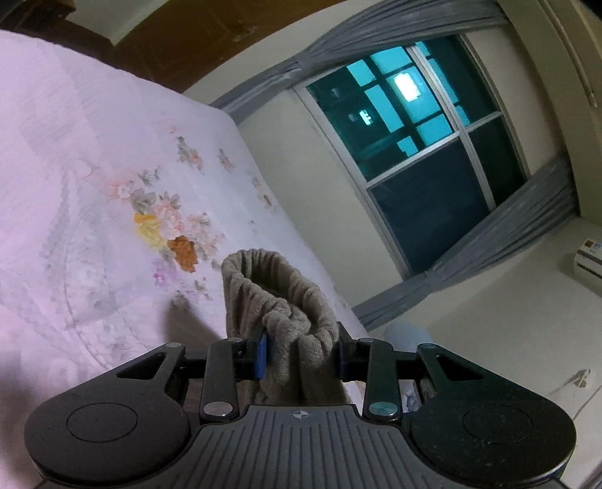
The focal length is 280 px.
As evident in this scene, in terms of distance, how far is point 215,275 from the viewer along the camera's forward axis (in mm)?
407

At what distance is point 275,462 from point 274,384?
0.079 m

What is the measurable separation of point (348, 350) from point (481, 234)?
216.1 centimetres

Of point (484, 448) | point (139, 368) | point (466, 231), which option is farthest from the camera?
point (466, 231)

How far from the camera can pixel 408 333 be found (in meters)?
1.445

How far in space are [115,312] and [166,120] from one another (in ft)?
1.575

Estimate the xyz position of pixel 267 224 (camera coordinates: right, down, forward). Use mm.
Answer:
(-107, -114, 855)

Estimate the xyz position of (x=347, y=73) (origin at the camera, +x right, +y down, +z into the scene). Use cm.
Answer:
(30.6, -128.9, 159.7)

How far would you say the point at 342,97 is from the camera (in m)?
1.656

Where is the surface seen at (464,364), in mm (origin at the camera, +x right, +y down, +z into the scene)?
(54, 34, 78)

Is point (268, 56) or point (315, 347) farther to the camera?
point (268, 56)

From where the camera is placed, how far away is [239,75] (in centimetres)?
147.4

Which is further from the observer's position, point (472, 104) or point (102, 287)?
point (472, 104)

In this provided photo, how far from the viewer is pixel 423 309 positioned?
207.9 cm

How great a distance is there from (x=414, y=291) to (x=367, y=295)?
1.161 ft

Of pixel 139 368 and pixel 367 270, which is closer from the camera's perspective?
pixel 139 368

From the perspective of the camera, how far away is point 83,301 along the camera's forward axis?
165 mm

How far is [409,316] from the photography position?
82.12 inches

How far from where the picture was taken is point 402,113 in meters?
1.695

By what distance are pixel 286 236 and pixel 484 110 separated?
6.403 ft

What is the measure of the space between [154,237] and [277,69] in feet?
4.978

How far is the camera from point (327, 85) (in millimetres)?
1622

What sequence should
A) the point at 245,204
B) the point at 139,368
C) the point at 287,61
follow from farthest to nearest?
the point at 287,61 → the point at 245,204 → the point at 139,368
